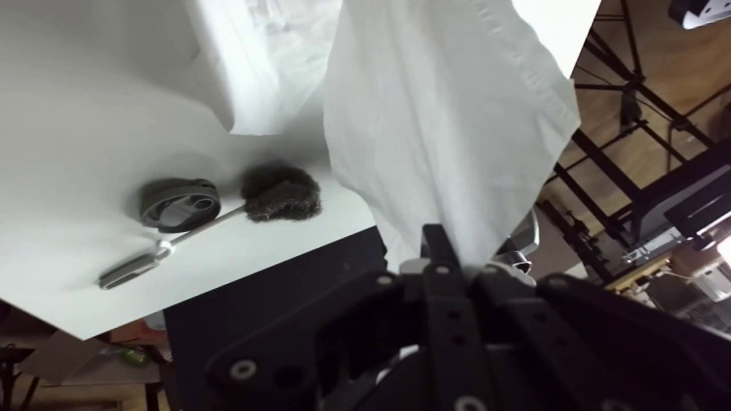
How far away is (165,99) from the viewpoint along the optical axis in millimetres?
395

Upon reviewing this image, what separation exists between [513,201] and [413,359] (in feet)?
0.222

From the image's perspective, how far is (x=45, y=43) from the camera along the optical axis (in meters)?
0.323

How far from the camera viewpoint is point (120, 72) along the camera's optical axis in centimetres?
36.0

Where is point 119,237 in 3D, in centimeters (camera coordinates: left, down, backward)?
(29.9, 3.6, -50.5)

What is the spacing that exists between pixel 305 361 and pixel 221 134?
0.405 m

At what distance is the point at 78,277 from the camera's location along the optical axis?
0.526 m

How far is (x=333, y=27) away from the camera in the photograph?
40.4 cm

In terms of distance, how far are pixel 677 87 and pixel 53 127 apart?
9.762ft

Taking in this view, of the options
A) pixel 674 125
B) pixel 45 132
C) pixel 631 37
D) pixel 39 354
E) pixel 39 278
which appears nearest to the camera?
pixel 45 132

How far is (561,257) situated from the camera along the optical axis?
7.923 ft

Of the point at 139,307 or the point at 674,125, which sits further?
the point at 674,125

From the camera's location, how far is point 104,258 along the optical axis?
0.522 m

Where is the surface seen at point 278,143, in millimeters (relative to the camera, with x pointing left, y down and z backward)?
(105, -76, -493)

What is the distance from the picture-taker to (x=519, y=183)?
136 millimetres

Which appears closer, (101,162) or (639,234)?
(101,162)

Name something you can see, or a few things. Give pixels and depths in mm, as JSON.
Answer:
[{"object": "dark fluffy brush", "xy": [282, 194], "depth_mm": 495}, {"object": "round grey lid", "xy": [181, 205], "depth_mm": 481}]

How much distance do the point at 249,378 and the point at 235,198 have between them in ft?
1.570
